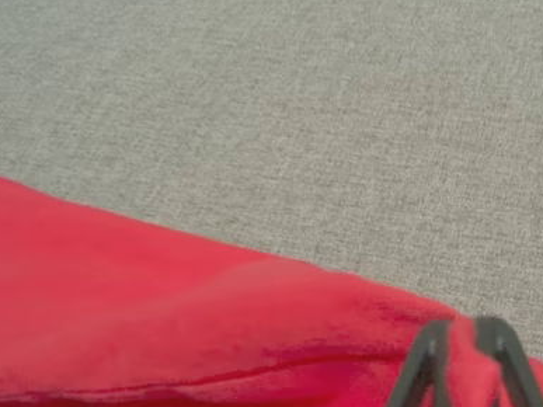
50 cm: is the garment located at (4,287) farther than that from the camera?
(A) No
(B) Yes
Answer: (A)
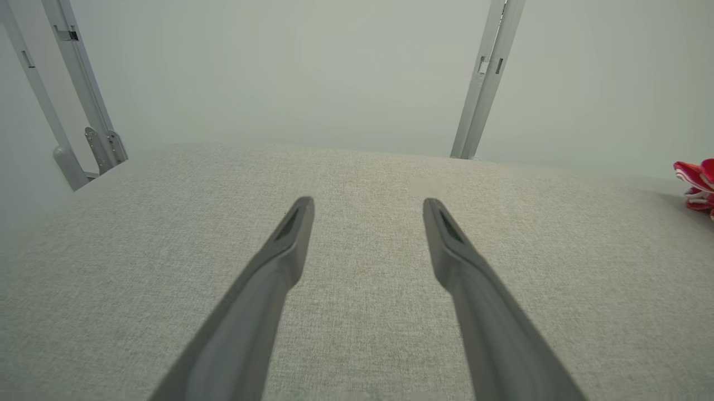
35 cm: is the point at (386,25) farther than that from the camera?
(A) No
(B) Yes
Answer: (B)
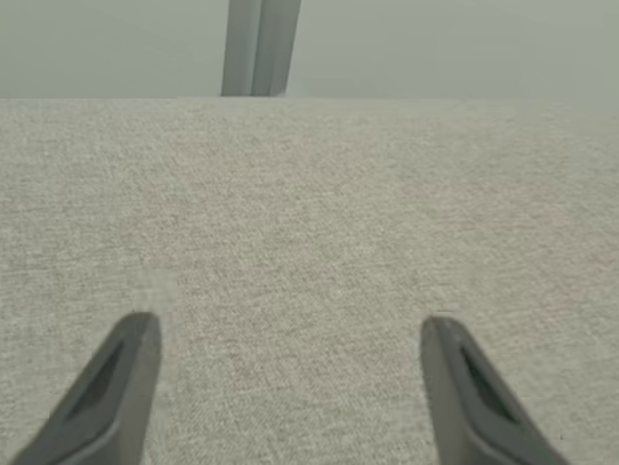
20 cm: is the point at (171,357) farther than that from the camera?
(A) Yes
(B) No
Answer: (B)
